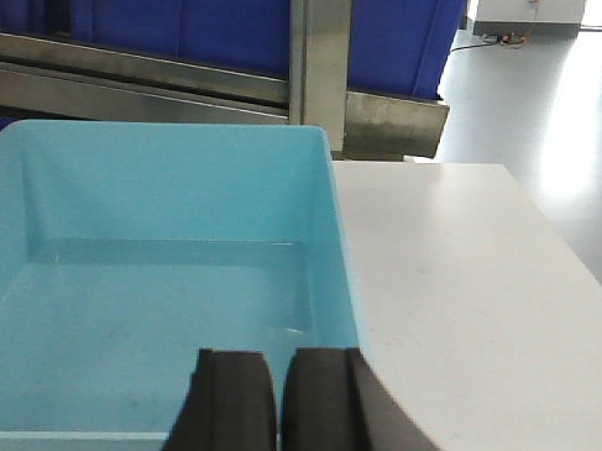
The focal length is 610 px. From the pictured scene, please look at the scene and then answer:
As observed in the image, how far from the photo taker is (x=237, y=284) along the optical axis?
1.456ft

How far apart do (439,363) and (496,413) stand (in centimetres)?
4.6

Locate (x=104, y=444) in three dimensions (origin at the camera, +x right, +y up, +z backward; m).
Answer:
(-0.068, -0.076, -0.211)

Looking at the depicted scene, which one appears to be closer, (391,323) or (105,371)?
(105,371)

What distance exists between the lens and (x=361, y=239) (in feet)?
1.667

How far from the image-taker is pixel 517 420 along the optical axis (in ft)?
1.123

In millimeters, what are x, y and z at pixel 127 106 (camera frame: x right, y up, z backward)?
(-198, 136, -696)

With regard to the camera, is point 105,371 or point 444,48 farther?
point 444,48

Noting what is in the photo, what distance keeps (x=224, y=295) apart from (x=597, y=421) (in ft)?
0.794

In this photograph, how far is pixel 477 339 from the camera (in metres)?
0.403

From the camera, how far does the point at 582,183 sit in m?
2.602

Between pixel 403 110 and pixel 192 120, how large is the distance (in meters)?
0.246

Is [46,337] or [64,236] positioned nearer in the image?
[46,337]

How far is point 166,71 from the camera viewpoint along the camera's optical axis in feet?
2.253

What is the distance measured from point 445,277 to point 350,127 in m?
0.300

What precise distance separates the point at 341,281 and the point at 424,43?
484mm

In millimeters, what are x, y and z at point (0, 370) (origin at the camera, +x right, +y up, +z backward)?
(-177, -85, -359)

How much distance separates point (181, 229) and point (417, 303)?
0.197 metres

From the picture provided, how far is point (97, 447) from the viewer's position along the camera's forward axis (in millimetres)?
212

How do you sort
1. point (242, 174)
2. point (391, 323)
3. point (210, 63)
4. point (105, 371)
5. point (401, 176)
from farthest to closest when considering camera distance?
1. point (210, 63)
2. point (401, 176)
3. point (242, 174)
4. point (391, 323)
5. point (105, 371)

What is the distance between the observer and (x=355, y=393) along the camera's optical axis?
0.095 m

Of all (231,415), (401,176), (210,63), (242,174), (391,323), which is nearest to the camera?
(231,415)

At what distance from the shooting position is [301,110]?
0.678 m
